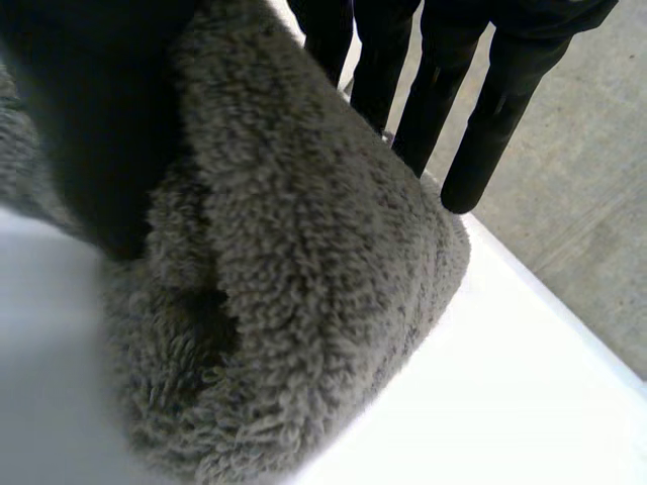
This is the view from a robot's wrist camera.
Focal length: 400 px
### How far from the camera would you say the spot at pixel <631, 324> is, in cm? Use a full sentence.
The spot at pixel <631, 324> lies at roughly 54.3 cm from the camera.

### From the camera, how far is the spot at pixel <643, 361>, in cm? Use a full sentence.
The camera sees the spot at pixel <643, 361> at a depth of 52.9 cm.

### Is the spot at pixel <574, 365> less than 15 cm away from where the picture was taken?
no

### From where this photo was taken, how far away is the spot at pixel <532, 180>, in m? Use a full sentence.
The distance from the camera to the spot at pixel <532, 180> is 0.646 m.

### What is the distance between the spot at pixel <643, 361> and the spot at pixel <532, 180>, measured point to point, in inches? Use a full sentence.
The vector from the spot at pixel <643, 361> to the spot at pixel <532, 180> has a length of 11.7 in.

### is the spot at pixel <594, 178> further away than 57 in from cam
no

